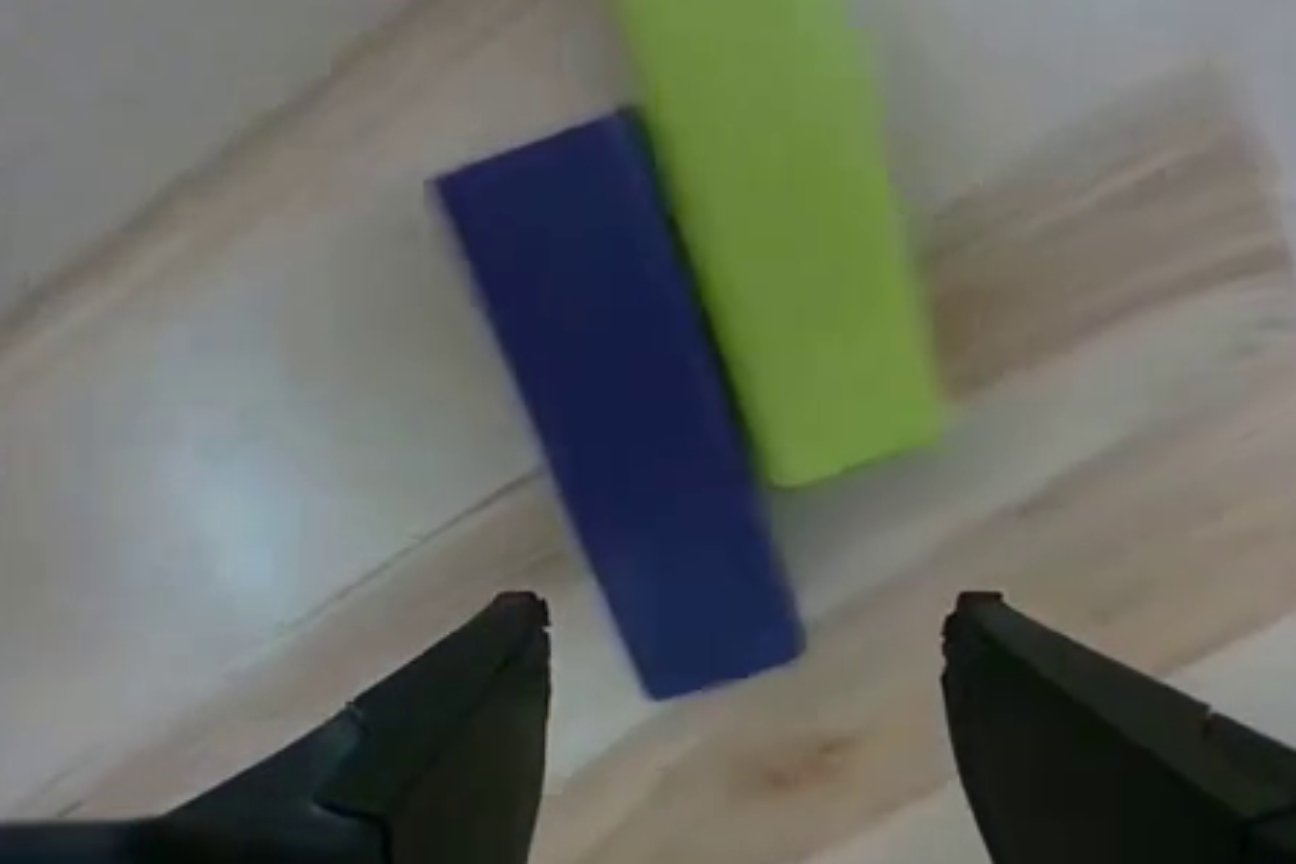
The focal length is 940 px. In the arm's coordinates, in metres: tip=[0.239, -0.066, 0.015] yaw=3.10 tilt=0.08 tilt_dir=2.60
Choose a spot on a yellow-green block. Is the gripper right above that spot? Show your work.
Yellow-green block: at (775, 198)
Spot straight below the gripper: (732, 568)
Gap right in the picture ≈ 0.003 m
Gap up in the picture ≈ 0.047 m
Picture right, in the arm's axes = (cos(yaw), sin(yaw)) = (cos(3.10), sin(3.10)) = (-0.999, 0.042)
Picture up, in the arm's axes = (-sin(yaw), cos(yaw)) = (-0.042, -0.999)
Move = gap right × picture right + gap up × picture up = 0.003 × (-0.999, 0.042) + 0.047 × (-0.042, -0.999) = (-0.005, -0.047) m
New position = tip + move = (0.239, -0.066) + (-0.005, -0.047) = (0.234, -0.113) m
Length of the move = √((-0.005)² + (-0.047)²) = 0.047 m
Lined up (within 0.02 m)? 0.047 ≥ 0.02, so no
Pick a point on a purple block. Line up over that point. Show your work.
Purple block: at (610, 387)
Spot straight below the gripper: (732, 568)
Gap right in the picture ≈ -0.016 m
Gap up in the picture ≈ 0.025 m
Picture right, in the arm's axes = (cos(yaw), sin(yaw)) = (cos(3.10), sin(3.10)) = (-0.999, 0.042)
Picture up, in the arm's axes = (-sin(yaw), cos(yaw)) = (-0.042, -0.999)
Move = gap right × picture right + gap up × picture up = -0.016 × (-0.999, 0.042) + 0.025 × (-0.042, -0.999) = (0.015, -0.026) m
New position = tip + move = (0.239, -0.066) + (0.015, -0.026) = (0.254, -0.092) m
Length of the move = √(0.015² + (-0.026)²) = 0.030 m
Lined up to begin with (within 0.02 m)? 0.030 ≥ 0.02, so no
